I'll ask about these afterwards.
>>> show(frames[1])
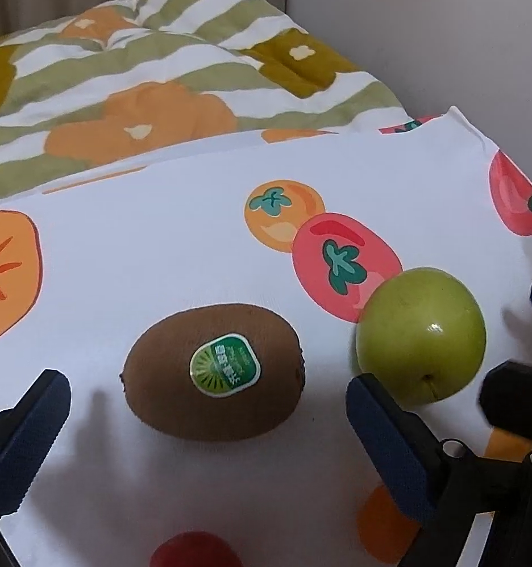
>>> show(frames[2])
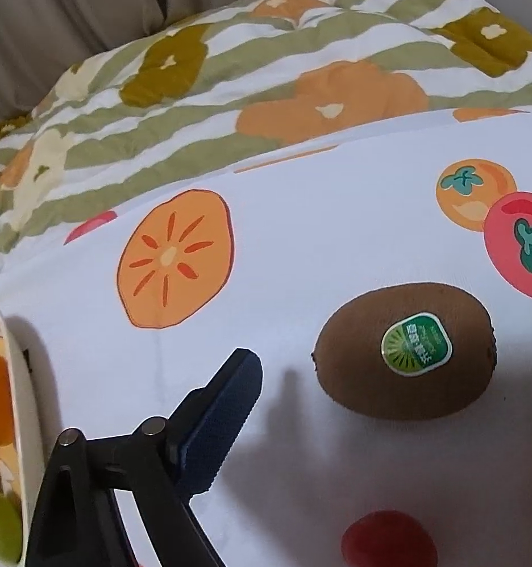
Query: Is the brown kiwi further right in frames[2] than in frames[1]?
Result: Yes.
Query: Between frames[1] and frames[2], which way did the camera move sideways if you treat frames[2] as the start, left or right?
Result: Right.
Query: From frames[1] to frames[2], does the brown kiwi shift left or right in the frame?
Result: Right.
